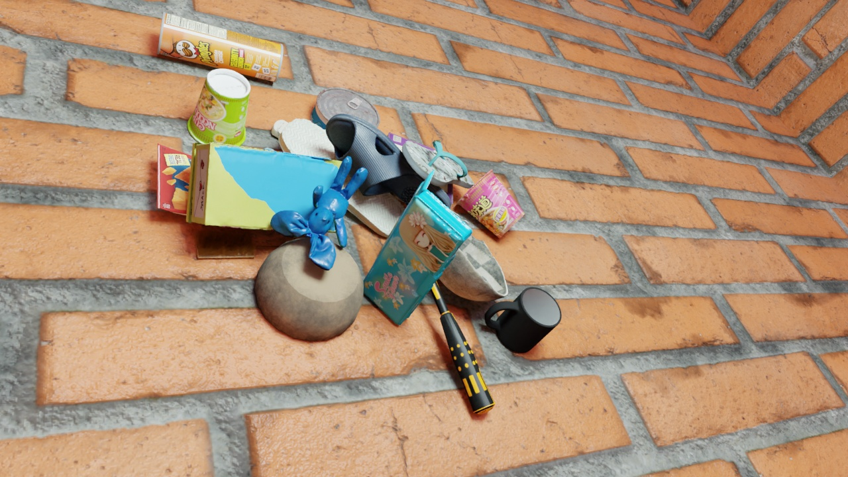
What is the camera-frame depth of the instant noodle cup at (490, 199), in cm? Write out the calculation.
Edge pixels: (472, 185), (513, 225)
Real span across the view ≈ 11.1 cm
Apparent span = √((513 − 472)² + (225 − 185)²) = 57 px
Focal length ≈ 610 px
Depth = focal length × real span / apparent span = 610 × 11.1 / 57 = 118.8 cm
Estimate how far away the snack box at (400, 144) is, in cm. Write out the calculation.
Edge pixels: (390, 132), (452, 204)
Real span across the view ≈ 18.5 cm
Apparent span = √((452 − 390)² + (204 − 132)²) = 95 px
Depth = focal length × real span / apparent span = 610 × 18.5 / 95 = 118.8 cm
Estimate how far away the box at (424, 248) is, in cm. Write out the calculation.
Edge pixels: (432, 172), (396, 323)
Real span across the view ≈ 23.5 cm
Apparent span = √((432 − 396)² + (323 − 172)²) = 155 px
Depth = focal length × real span / apparent span = 610 × 23.5 / 155 = 92.5 cm
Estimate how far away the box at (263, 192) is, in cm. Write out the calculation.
Edge pixels: (191, 176), (327, 191)
Real span across the view ≈ 20.7 cm
Apparent span = √((327 − 191)² + (191 − 176)²) = 137 px
Depth = focal length × real span / apparent span = 610 × 20.7 / 137 = 92.2 cm
